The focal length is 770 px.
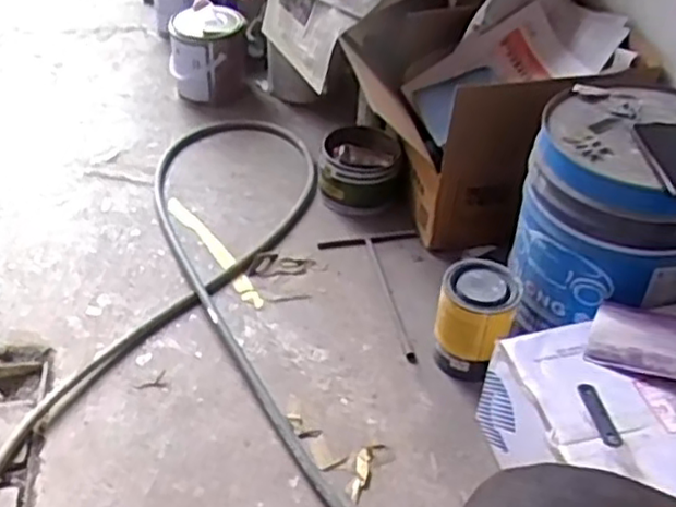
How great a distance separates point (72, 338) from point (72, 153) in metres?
0.54

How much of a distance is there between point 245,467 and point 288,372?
0.561 ft

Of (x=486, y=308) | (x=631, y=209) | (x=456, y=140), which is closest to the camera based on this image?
(x=631, y=209)

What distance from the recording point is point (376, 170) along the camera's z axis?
4.582 ft

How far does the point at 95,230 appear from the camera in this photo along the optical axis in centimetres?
136.2

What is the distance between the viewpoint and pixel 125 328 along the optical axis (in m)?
1.17

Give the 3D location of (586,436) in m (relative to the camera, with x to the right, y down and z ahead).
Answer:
(0.275, 0.204, 0.851)

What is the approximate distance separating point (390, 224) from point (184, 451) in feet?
1.95

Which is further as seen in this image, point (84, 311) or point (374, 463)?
point (84, 311)

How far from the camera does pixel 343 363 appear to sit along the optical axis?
1.15 meters

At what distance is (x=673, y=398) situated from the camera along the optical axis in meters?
0.89

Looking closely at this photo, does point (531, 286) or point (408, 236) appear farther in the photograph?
point (408, 236)

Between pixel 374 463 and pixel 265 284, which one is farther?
pixel 265 284

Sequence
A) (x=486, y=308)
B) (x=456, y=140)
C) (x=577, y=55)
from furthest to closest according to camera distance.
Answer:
(x=577, y=55), (x=456, y=140), (x=486, y=308)

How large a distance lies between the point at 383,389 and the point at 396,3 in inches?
26.82

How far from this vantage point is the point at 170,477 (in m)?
0.98

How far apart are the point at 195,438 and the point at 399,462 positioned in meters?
0.28

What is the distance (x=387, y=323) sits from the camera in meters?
1.21

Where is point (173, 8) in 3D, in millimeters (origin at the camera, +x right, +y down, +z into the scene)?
(-399, -596, 1864)

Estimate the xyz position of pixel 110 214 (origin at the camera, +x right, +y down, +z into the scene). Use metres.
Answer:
(-0.418, -0.072, 1.400)

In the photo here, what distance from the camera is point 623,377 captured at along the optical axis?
91.9 centimetres

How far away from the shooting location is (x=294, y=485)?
972mm

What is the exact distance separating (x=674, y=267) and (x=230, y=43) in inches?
42.04
